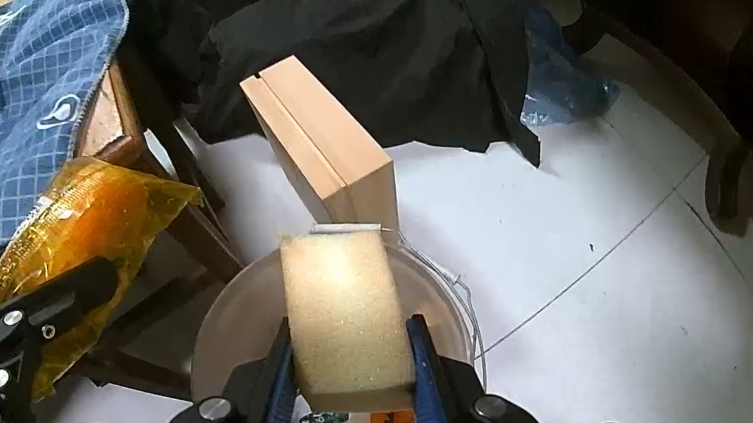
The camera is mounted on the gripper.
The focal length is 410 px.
> what depth is the pale yellow foam sponge block at
Measure in cm. Roughly is fine. Tell me briefly.
11 cm from the camera.
> Grasp planning: width of the pale yellow foam sponge block (cm)? Roughly is fine. Tell me briefly.
Just about 3 cm.
> What's the distance from my viewpoint to the yellow wrapper @ (99, 208) (cm)? Roughly is fine. Tell me briefly.
Somewhere near 13 cm.
> Find the distance between the round white plastic bucket and the camera. Measure in cm. Roughly is fine. Tell me briefly.
It's roughly 39 cm from the lens.
